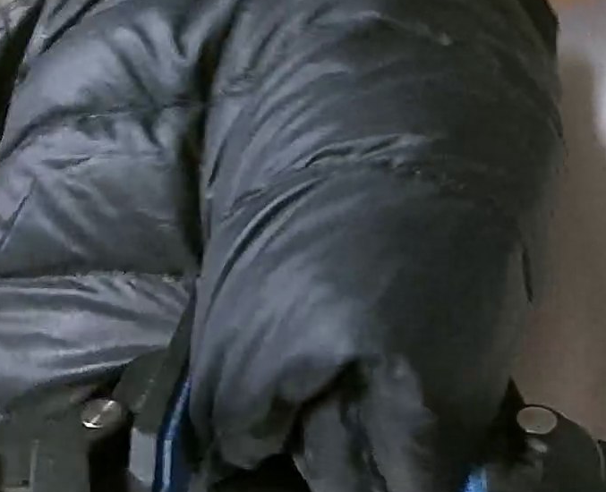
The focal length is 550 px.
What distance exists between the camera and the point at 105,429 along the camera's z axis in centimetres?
8.0

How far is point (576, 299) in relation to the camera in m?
0.20

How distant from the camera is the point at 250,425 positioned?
0.272 feet

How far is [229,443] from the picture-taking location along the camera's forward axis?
0.09 meters

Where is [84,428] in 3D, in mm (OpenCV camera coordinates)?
(-34, 30, 80)

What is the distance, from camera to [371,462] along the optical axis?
0.08 metres

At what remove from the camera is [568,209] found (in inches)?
9.21

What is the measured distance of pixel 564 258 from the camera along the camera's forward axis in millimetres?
219

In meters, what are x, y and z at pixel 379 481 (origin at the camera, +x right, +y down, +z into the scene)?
(0.012, 0.038, 0.082)

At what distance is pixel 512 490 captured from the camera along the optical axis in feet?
0.24

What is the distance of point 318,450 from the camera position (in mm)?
82
